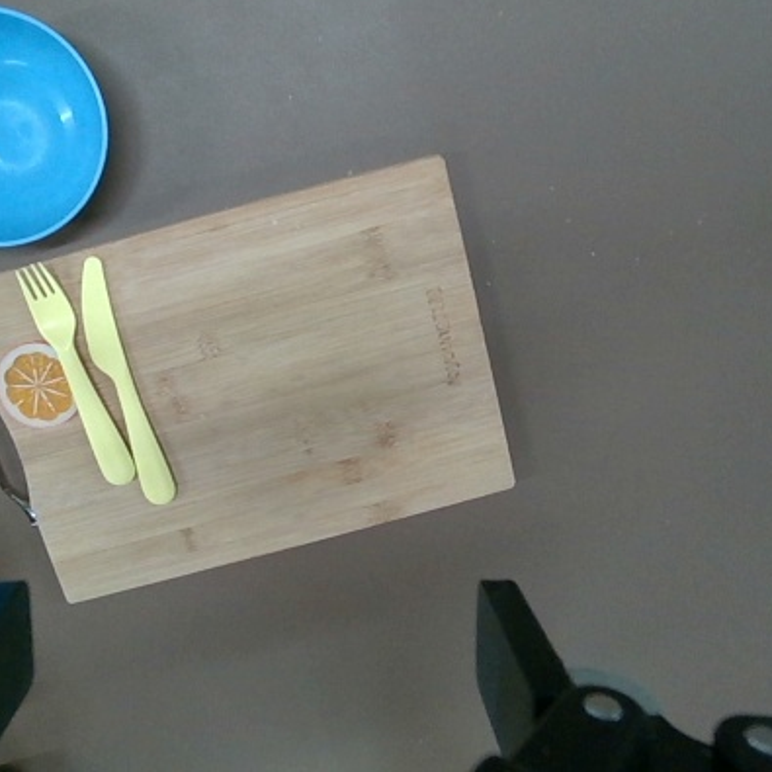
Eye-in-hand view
how wide would u say the orange @ [34, 389] is
Answer in a sentence.
Answer: That'd be about 47 mm.
